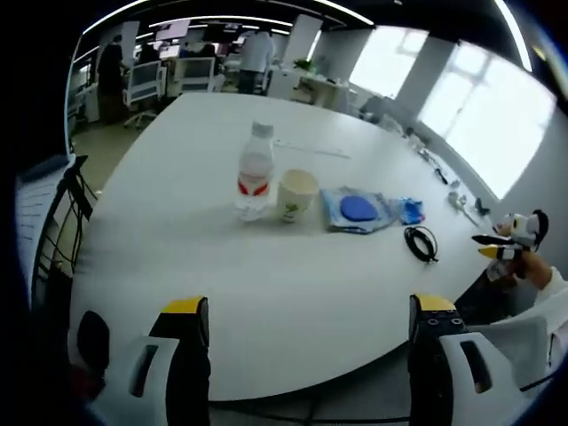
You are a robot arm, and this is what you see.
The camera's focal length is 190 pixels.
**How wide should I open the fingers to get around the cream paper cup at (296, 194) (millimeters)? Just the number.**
60

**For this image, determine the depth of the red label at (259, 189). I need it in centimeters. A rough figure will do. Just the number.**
27

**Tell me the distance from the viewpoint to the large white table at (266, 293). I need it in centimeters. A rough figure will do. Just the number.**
26

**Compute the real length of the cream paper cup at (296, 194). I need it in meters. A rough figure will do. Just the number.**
0.10

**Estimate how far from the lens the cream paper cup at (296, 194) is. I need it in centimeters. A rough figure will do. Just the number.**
29

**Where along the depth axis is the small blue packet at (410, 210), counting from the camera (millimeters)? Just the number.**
513

